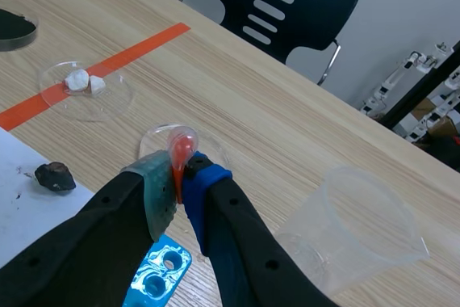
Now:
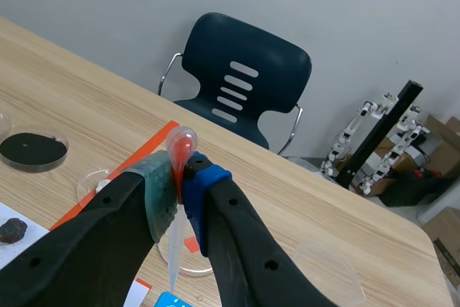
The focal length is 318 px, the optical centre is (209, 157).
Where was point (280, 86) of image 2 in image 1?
[318, 15]
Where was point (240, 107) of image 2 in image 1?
[268, 41]
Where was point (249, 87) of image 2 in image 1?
[281, 16]
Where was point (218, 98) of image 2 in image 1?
[243, 27]
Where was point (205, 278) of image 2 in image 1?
hidden
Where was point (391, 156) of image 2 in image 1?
[430, 118]
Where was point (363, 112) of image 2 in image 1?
[408, 64]
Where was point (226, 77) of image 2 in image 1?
[255, 2]
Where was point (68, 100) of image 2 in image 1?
out of view
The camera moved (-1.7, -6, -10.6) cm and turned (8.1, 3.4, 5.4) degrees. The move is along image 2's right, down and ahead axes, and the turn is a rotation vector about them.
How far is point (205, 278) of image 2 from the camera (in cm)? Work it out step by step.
Match in image 1: hidden, so can't triangulate
Estimated depth ≈ 37.6 cm
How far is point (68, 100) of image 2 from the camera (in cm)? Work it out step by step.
Match in image 1: out of view, so can't triangulate
Estimated depth ≈ 55.2 cm
